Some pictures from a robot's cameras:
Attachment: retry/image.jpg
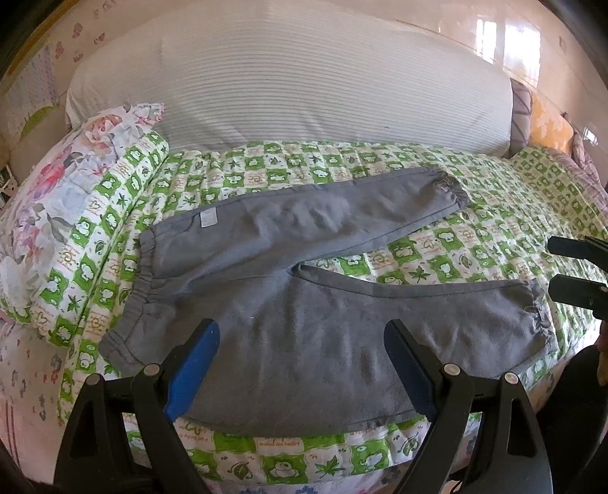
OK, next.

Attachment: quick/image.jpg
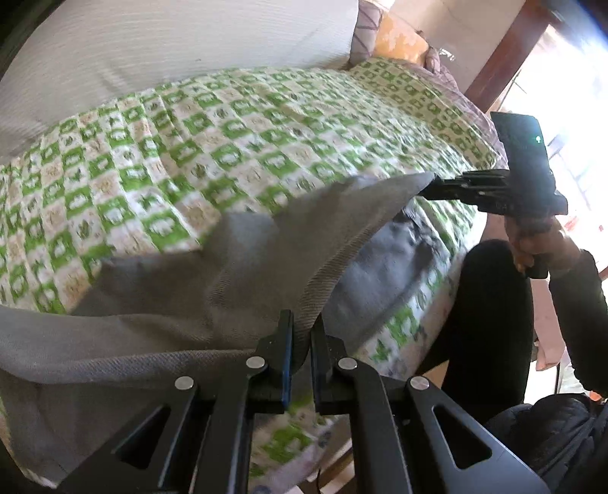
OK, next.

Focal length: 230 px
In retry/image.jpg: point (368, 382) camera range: 0.191 meters.
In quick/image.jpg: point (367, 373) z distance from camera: 0.068 meters.
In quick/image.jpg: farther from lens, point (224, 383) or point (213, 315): Point (213, 315).
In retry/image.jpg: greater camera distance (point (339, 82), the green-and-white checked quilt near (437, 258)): Point (339, 82).
